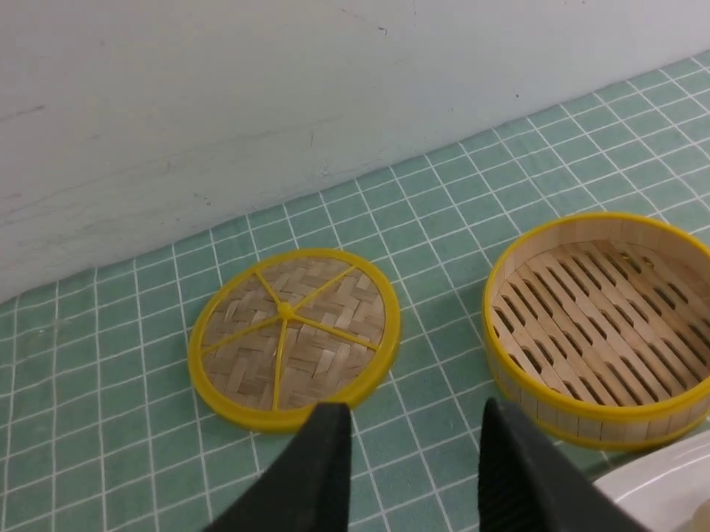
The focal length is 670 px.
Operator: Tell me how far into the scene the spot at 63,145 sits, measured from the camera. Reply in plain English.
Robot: 696 millimeters, roughly.
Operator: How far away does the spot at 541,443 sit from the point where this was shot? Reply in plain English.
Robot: 98 millimeters or so.
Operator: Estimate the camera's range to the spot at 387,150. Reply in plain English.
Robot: Somewhere near 847 millimeters.
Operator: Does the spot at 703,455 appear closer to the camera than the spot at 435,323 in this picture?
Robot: Yep
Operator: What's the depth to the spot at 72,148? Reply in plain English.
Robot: The depth is 701 millimeters.
